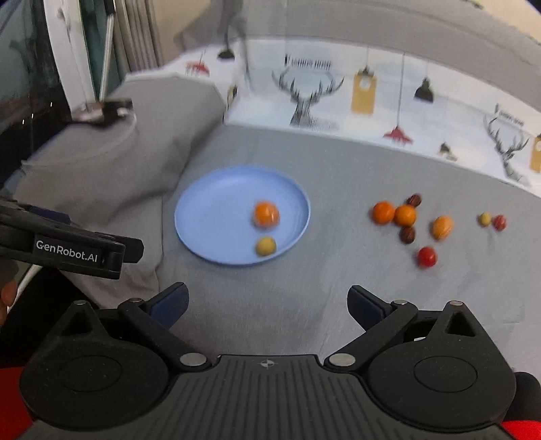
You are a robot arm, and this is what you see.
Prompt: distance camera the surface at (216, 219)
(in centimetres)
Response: 37.1

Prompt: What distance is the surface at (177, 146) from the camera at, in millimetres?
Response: 394

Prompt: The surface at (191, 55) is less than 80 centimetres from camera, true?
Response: Yes

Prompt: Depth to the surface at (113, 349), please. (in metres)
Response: 0.054

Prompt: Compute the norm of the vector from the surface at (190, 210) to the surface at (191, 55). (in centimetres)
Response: 47.6

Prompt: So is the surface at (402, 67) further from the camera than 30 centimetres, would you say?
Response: Yes

